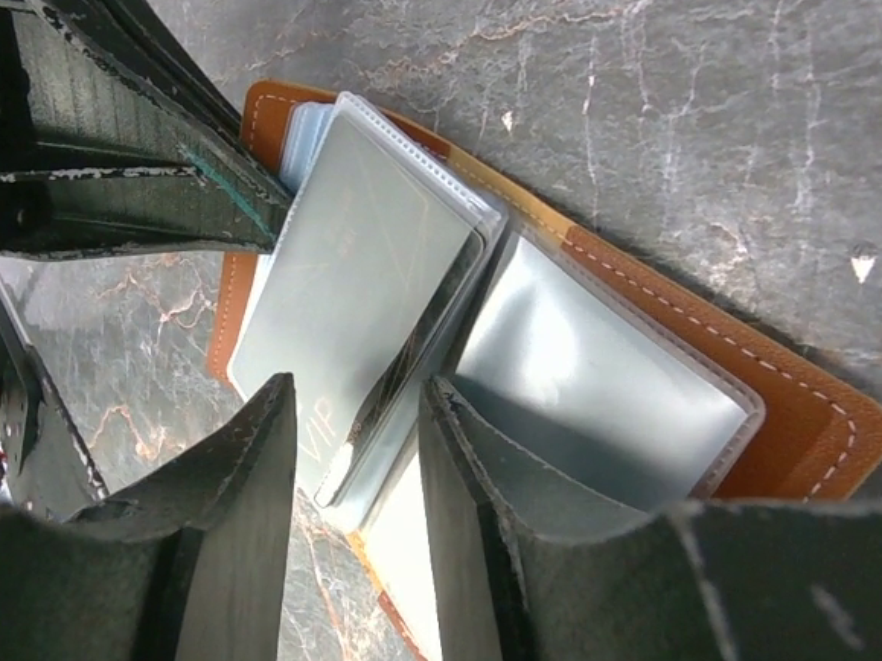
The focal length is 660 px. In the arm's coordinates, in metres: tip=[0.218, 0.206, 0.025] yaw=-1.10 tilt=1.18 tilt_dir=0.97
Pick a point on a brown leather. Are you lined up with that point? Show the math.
Brown leather: at (821, 442)
Going straight down, the gripper lands at: (371, 384)
Gap right in the image: about 0.086 m
Gap up in the image: about -0.006 m
Image right, in the arm's axes = (cos(yaw), sin(yaw)) = (cos(-1.10), sin(-1.10)) = (0.454, -0.891)
Image up, in the arm's axes = (-sin(yaw), cos(yaw)) = (0.891, 0.454)
Move = gap right * image right + gap up * image up = 0.086 * (0.454, -0.891) + (-0.006) * (0.891, 0.454) = (0.034, -0.079) m
Target = tip + move = (0.218, 0.206) + (0.034, -0.079) = (0.252, 0.127) m
Distance to move = sqrt(0.034^2 + (-0.079)^2) = 0.086 m
Lined up (within 0.02 m)? 0.086 >= 0.02, so no
